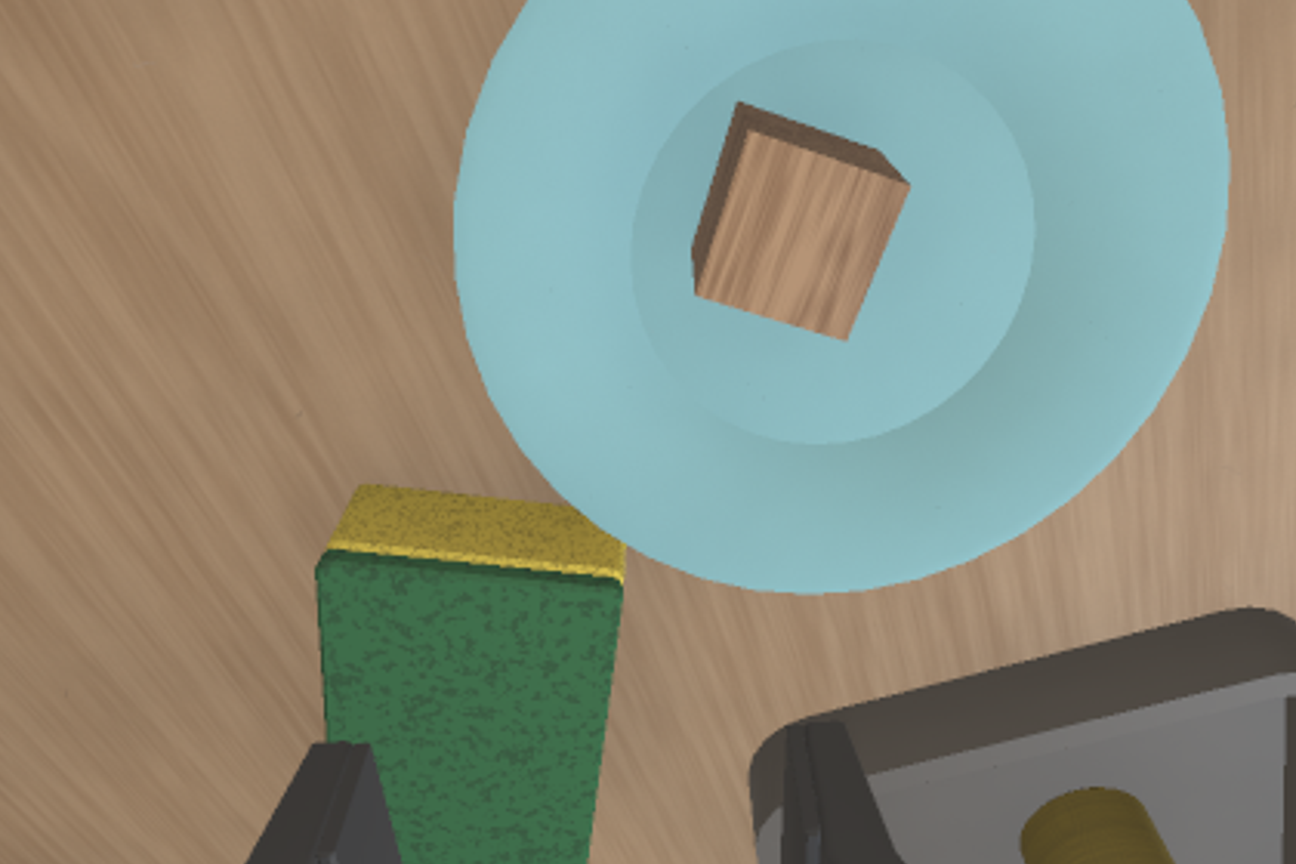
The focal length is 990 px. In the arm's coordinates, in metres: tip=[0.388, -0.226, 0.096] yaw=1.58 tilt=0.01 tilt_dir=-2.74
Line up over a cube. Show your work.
Cube: pixel (794, 223)
Going straight down, the gripper lands at: (623, 368)
Gap right in the picture ~ 0.031 m
Gap up in the picture ~ 0.036 m
Picture right, in the arm's axes = (cos(yaw), sin(yaw)) = (cos(1.58), sin(1.58)) = (-0.009, 1.000)
Picture up, in the arm's axes = (-sin(yaw), cos(yaw)) = (-1.000, -0.009)
Move = gap right * picture right + gap up * picture up = 0.031 * (-0.009, 1.000) + 0.036 * (-1.000, -0.009) = (-0.036, 0.031) m
Target = tip + move = (0.388, -0.226) + (-0.036, 0.031) = (0.352, -0.195) m
Distance to move = sqrt((-0.036)**2 + 0.031**2) = 0.048 m
Already lined up (within 0.02 m)? 0.048 >= 0.02, so no
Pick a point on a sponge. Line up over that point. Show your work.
Sponge: pixel (473, 674)
Going straight down, the gripper lands at: (623, 368)
Gap right in the picture ~ -0.035 m
Gap up in the picture ~ -0.059 m
Picture right, in the arm's axes = (cos(yaw), sin(yaw)) = (cos(1.58), sin(1.58)) = (-0.009, 1.000)
Picture up, in the arm's axes = (-sin(yaw), cos(yaw)) = (-1.000, -0.009)
Move = gap right * picture right + gap up * picture up = -0.035 * (-0.009, 1.000) + (-0.059) * (-1.000, -0.009) = (0.059, -0.034) m
Target = tip + move = (0.388, -0.226) + (0.059, -0.034) = (0.447, -0.260) m
Distance to move = sqrt(0.059**2 + (-0.034)**2) = 0.068 m
Already lined up (within 0.02 m)? 0.068 >= 0.02, so no
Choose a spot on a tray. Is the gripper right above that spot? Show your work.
Tray: pixel (1198, 782)
Going straight down, the gripper lands at: (623, 368)
Gap right in the picture ~ 0.160 m
Gap up in the picture ~ -0.134 m
Picture right, in the arm's axes = (cos(yaw), sin(yaw)) = (cos(1.58), sin(1.58)) = (-0.009, 1.000)
Picture up, in the arm's axes = (-sin(yaw), cos(yaw)) = (-1.000, -0.009)
Move = gap right * picture right + gap up * picture up = 0.160 * (-0.009, 1.000) + (-0.134) * (-1.000, -0.009) = (0.133, 0.161) m
Target = tip + move = (0.388, -0.226) + (0.133, 0.161) = (0.521, -0.065) m
Distance to move = sqrt(0.133**2 + 0.161**2) = 0.209 m
Lined up (within 0.02 m)? 0.209 >= 0.02, so no
